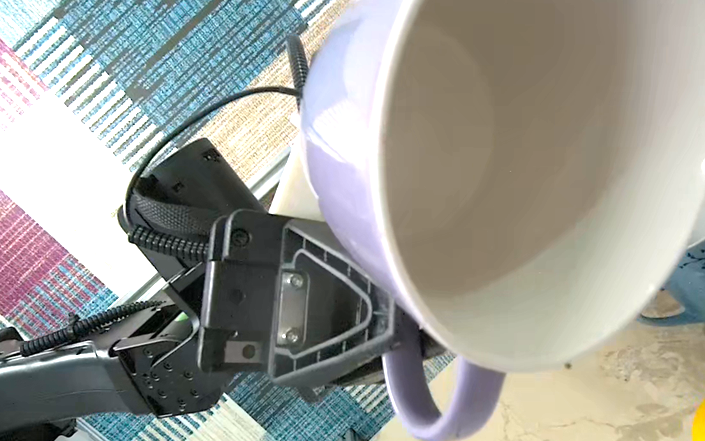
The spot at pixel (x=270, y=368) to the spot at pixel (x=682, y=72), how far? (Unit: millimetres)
167
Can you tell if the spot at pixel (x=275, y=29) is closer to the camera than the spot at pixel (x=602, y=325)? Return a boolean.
False
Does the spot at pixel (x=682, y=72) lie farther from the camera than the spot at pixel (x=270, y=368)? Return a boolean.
False
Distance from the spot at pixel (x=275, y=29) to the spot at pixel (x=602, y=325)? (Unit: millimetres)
659
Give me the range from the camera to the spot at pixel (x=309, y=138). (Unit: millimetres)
102
